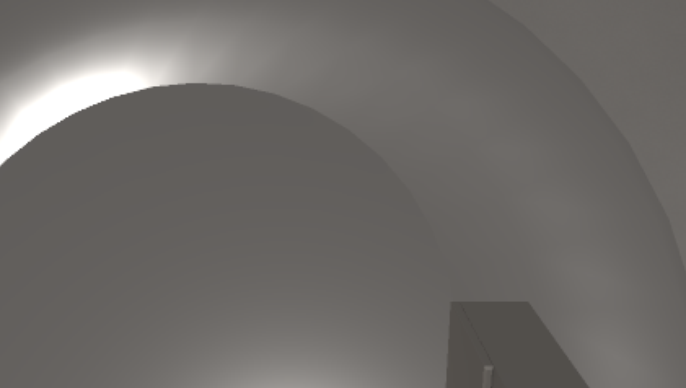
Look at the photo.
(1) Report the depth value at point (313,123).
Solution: Approximately 24.0 centimeters.
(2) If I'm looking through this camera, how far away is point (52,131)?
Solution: Roughly 23.7 centimeters.
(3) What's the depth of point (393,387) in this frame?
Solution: It's 21.1 centimeters away.
